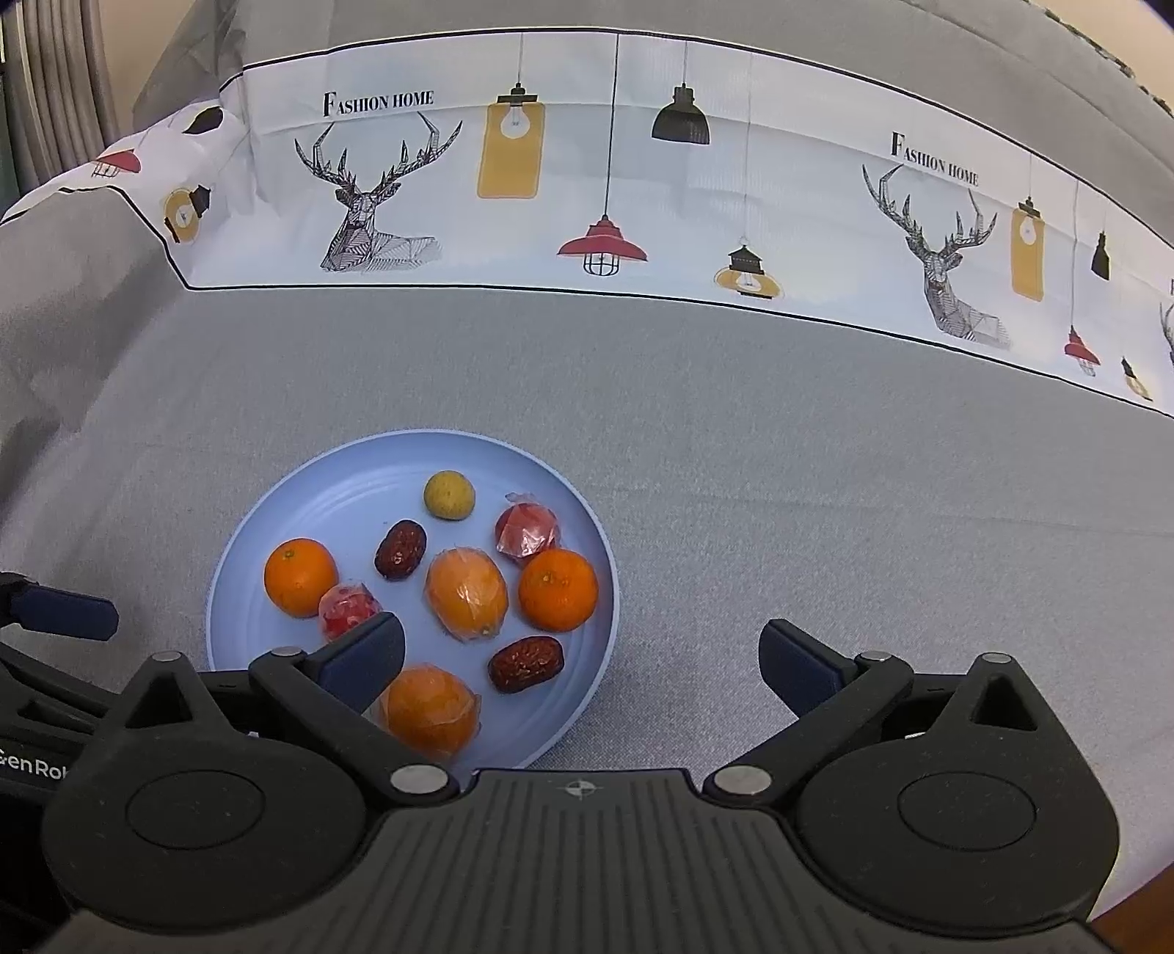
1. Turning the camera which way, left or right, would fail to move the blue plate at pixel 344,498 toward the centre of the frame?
right
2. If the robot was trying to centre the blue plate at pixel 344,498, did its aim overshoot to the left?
no
